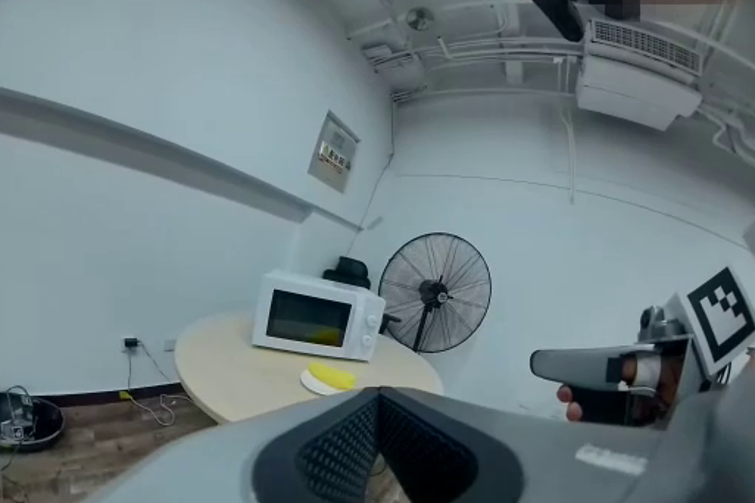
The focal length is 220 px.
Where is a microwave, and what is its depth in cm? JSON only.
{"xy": [302, 315], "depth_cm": 73.7}
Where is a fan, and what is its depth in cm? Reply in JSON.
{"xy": [436, 281], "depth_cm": 140.9}
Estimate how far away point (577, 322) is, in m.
1.31
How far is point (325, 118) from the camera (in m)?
1.50
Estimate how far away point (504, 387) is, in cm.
153.9
